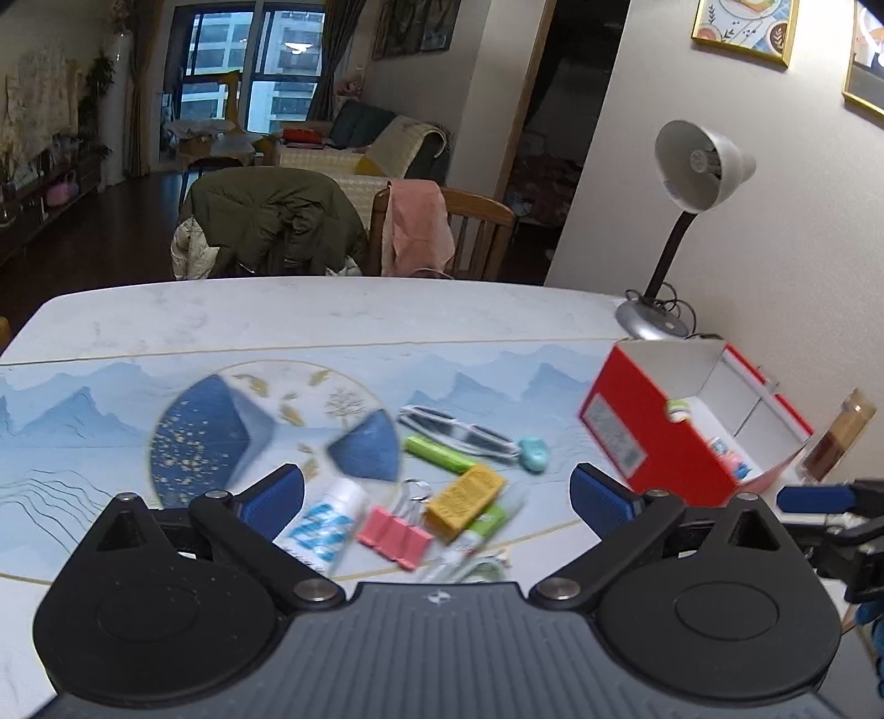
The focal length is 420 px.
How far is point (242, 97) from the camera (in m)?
3.474
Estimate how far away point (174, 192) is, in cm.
307.5
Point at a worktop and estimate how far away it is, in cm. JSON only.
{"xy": [331, 315], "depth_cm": 54.9}
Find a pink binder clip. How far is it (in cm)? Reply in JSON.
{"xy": [393, 538], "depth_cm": 29.8}
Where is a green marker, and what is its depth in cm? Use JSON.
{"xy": [437, 452], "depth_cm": 38.0}
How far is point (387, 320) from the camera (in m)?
0.569
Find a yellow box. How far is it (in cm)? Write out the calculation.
Position in the image: (464, 501)
Endpoints: (449, 484), (477, 516)
Size in pixels = sqrt((477 - 449)^2 + (516 - 484)^2) = 43 px
Real size: about 3.5 cm
Distance = focal length * real size / size in pixels = 420 * 3.5 / 43 = 34.2 cm
